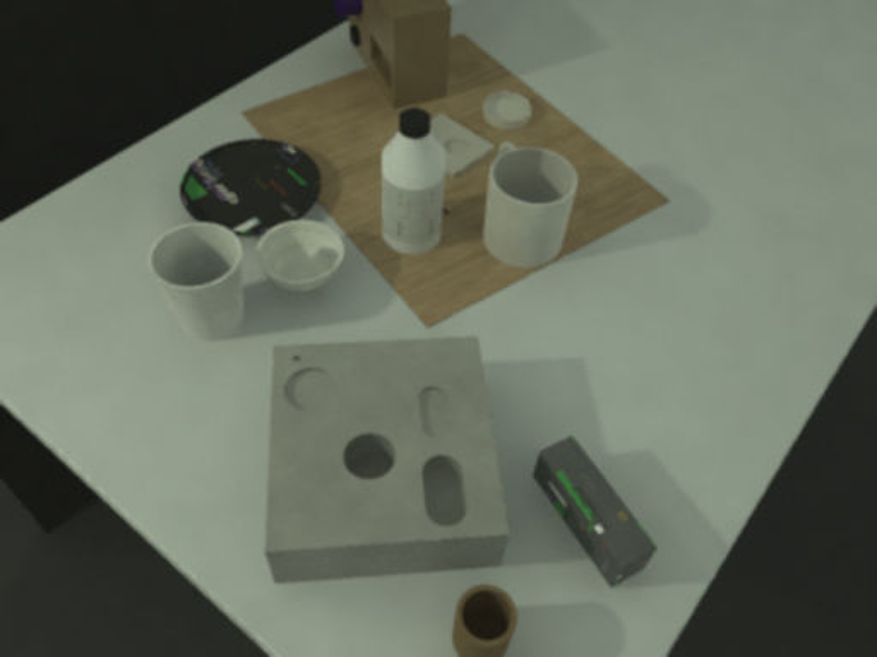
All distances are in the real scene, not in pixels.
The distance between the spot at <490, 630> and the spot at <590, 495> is 129 mm.
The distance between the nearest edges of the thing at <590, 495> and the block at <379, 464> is 39 mm.
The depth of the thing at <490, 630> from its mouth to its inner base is 45 mm.
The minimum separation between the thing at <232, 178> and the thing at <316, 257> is 25 mm.
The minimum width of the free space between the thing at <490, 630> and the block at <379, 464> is 32 mm.
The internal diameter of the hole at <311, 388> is 44 mm.
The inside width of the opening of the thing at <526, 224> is 82 mm.
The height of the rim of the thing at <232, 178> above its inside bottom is 11 mm.
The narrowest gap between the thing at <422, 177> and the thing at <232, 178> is 79 mm.
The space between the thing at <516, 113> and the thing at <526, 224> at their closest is 111 mm.
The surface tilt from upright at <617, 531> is 90°.
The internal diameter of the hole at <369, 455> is 41 mm.
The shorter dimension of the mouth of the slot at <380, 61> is 35 mm.
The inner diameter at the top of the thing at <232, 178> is 150 mm.
